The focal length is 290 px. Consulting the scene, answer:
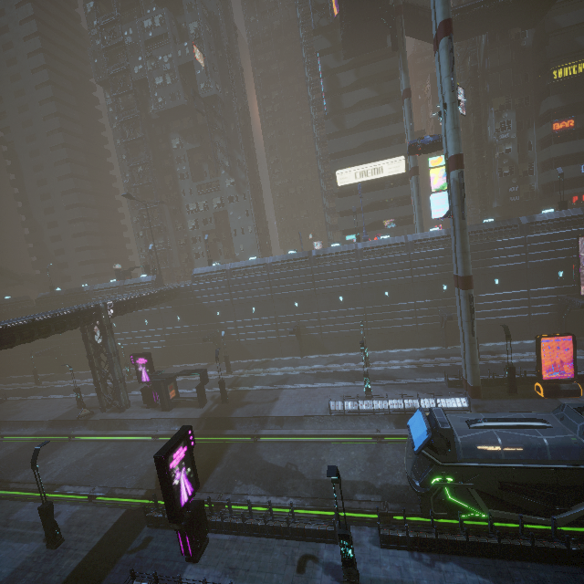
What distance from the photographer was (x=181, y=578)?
1231cm

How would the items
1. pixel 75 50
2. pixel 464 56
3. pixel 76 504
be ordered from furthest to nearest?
1. pixel 75 50
2. pixel 464 56
3. pixel 76 504

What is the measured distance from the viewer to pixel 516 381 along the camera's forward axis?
76.2ft

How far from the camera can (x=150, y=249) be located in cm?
4641

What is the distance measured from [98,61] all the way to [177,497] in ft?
238

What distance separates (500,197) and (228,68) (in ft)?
159

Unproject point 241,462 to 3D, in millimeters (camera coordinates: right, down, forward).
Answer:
(-3875, 13022, 22344)

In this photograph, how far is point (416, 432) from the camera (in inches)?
585

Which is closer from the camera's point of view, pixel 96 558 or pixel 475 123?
pixel 96 558

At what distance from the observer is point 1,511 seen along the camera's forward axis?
19.5 m

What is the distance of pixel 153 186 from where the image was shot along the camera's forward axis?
53938 mm

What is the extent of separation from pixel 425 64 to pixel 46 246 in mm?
104275

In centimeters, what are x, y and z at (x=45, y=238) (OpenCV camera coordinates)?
(-5463, -1181, 6462)

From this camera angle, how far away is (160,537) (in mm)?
15719

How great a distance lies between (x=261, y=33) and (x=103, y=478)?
302 feet

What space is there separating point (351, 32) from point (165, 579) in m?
54.5

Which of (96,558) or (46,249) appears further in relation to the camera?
(46,249)

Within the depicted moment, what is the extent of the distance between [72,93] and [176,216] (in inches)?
1559

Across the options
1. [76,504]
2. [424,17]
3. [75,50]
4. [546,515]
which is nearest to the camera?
[546,515]

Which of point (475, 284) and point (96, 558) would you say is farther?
point (475, 284)

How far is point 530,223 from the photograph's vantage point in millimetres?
32250

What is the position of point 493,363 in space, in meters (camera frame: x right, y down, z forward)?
(20.30, 7.23, 29.45)

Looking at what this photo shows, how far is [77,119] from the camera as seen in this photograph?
63250mm
